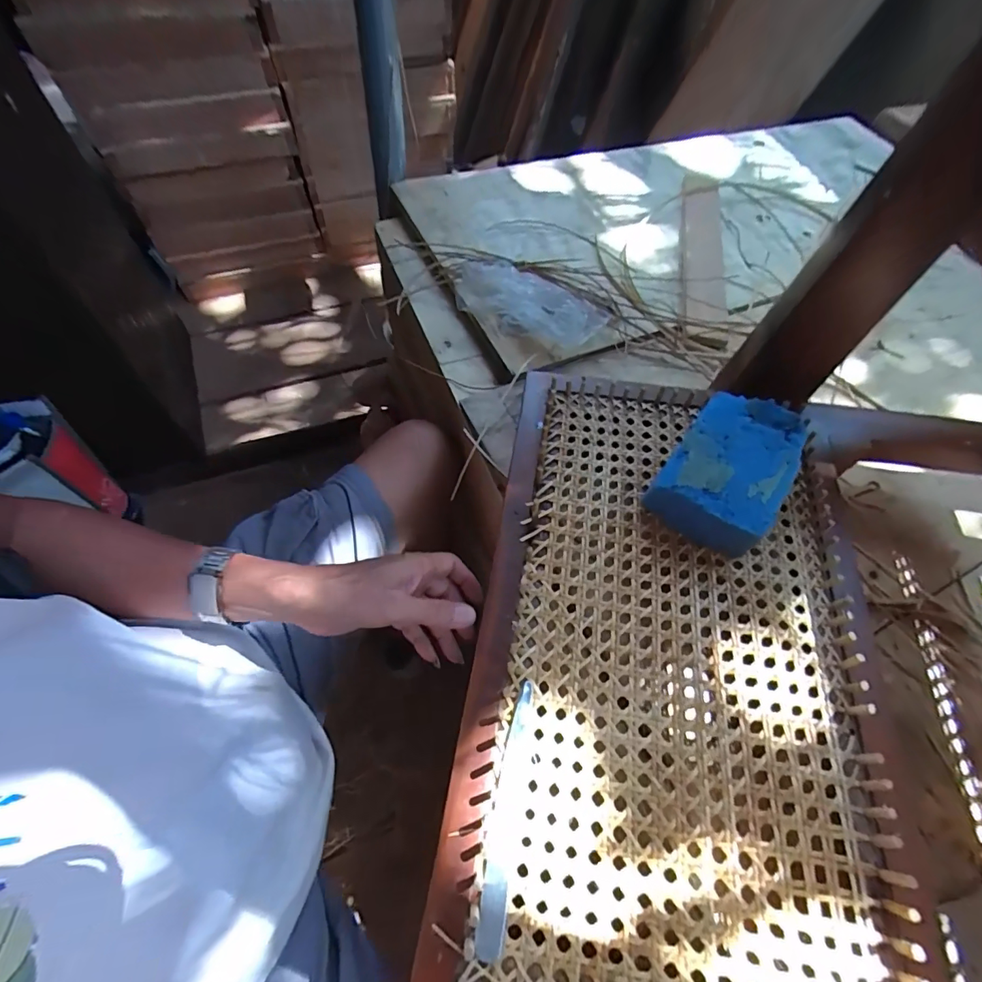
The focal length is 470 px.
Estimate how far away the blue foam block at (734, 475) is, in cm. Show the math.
Endpoints: (777, 403), (688, 540)
True span ≈ 14.0 cm
Span in pixels = sqrt((777 - 688)^2 + (540 - 403)^2) = 163 px
Distance from the camera = focal length * true span / span in pixels = 470 * 14.0 / 163 = 40.4 cm
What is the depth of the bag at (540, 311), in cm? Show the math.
Endpoints: (452, 269), (597, 334)
True span ≈ 18.9 cm
Span in pixels = sqrt((597 - 452)^2 + (334 - 269)^2) = 159 px
Distance from the camera = focal length * true span / span in pixels = 470 * 18.9 / 159 = 55.9 cm
